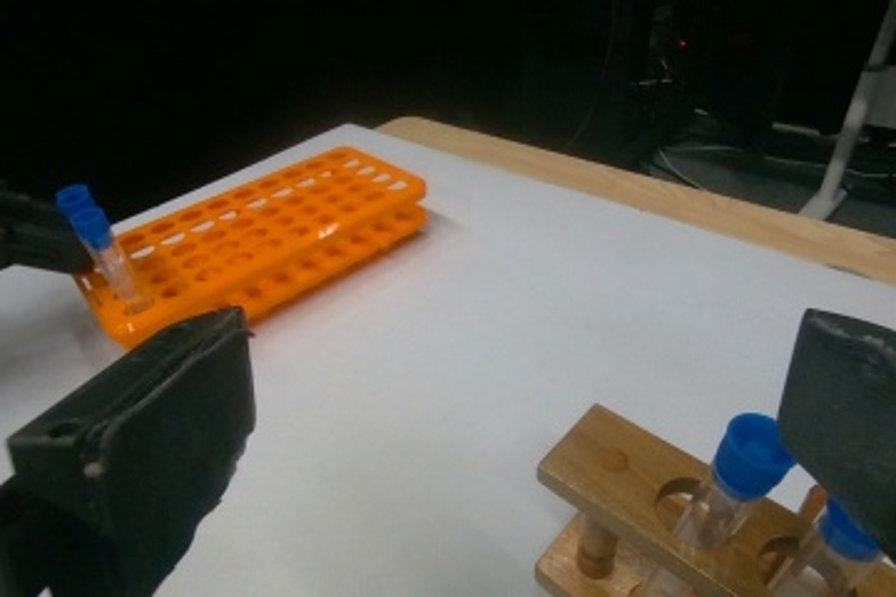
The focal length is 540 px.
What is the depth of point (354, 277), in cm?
41.7
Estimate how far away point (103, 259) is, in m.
0.301
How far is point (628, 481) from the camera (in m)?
0.168
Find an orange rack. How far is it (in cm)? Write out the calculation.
Position in the image: (252, 245)
Edges: (95, 315), (422, 181)
Size in pixels = √((422 − 95)² + (315 − 181)²) = 353 px
Real size ≈ 24.2 cm
Distance = focal length × real size / size in pixels = 540 × 24.2 / 353 = 37.0 cm
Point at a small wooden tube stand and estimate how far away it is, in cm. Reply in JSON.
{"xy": [623, 476], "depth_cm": 16.9}
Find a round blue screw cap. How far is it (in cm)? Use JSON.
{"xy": [88, 220], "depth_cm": 28.8}
